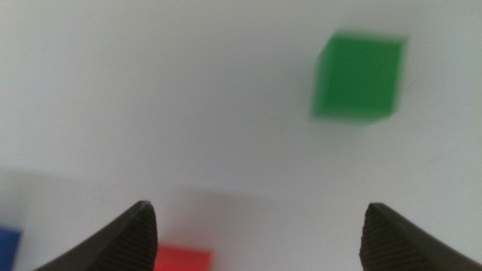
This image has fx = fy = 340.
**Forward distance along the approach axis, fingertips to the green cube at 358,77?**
0.133 m

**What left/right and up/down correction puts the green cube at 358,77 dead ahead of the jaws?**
0.073 m to the right, 0.027 m up

